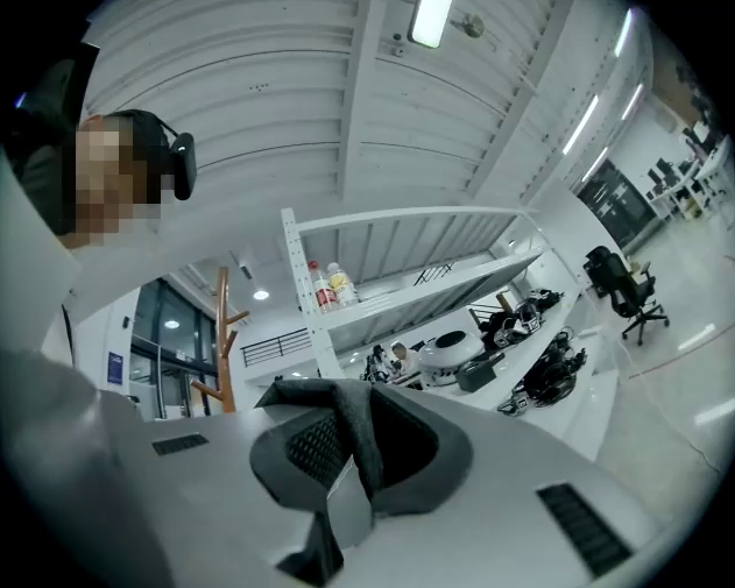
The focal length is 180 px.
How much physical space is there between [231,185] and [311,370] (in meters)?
5.926

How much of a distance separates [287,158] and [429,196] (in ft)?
6.273

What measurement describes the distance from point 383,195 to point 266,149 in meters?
1.382

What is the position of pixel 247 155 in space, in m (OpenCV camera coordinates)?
(-0.965, -1.111, 1.026)

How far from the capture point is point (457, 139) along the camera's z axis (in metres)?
1.574

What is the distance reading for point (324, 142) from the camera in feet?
4.008

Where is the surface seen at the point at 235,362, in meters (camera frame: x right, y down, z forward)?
(-4.660, 2.454, 5.182)

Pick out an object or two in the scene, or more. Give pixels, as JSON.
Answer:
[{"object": "rack", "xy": [220, 344]}]

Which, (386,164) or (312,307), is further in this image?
(386,164)

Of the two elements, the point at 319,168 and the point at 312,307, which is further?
the point at 319,168

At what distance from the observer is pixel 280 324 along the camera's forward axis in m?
6.221

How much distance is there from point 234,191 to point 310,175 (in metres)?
0.711

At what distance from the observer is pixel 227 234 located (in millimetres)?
1482

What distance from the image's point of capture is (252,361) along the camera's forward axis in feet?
17.785

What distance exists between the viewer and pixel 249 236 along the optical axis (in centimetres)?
166.2

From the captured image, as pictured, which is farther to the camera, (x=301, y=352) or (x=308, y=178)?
(x=301, y=352)

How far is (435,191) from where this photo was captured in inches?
87.53

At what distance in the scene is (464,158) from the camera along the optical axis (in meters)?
1.876
